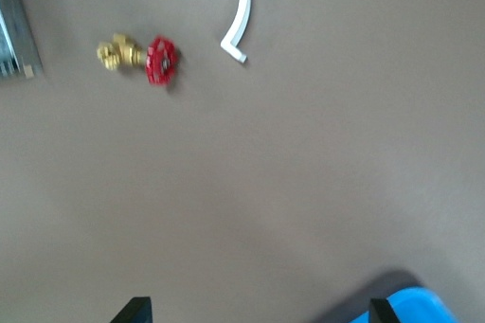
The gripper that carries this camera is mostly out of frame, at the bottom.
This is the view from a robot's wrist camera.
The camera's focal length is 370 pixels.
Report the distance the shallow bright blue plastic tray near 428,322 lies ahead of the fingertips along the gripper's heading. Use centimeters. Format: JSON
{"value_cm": 31.1}
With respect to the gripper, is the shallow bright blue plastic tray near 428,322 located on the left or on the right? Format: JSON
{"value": "right"}
